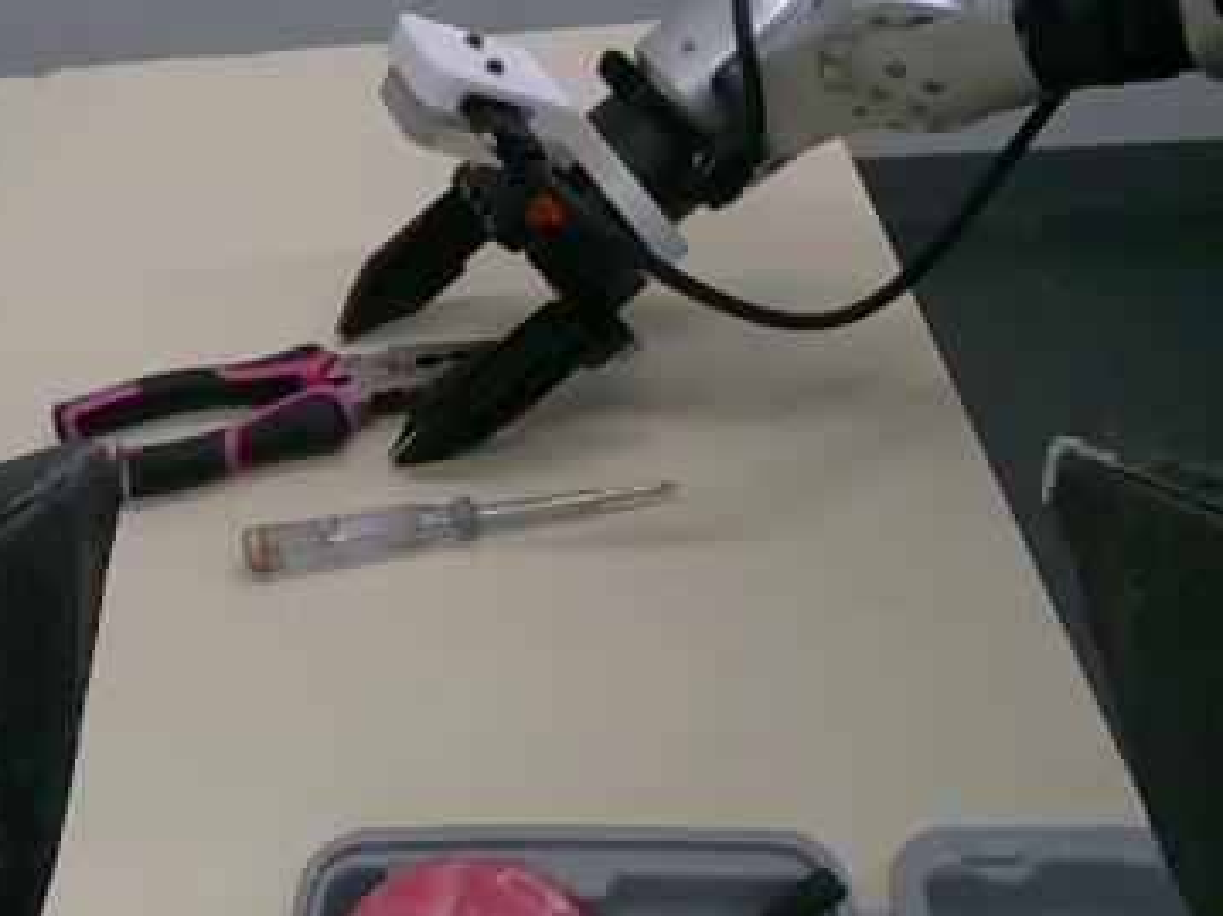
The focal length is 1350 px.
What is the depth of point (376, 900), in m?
0.285
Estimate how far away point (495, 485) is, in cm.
42.3
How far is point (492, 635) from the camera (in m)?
0.375
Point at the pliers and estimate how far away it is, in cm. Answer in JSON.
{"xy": [321, 393], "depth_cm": 44.3}
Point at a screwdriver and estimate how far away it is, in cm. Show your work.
Position in the image: (369, 536)
Edge pixels: (247, 555), (675, 489)
Apparent size = √((675 - 247)² + (555 - 489)²) = 433 px
Real size ≈ 13.0 cm
Distance = focal length · real size / apparent size = 1350 · 13.0 / 433 = 40.5 cm
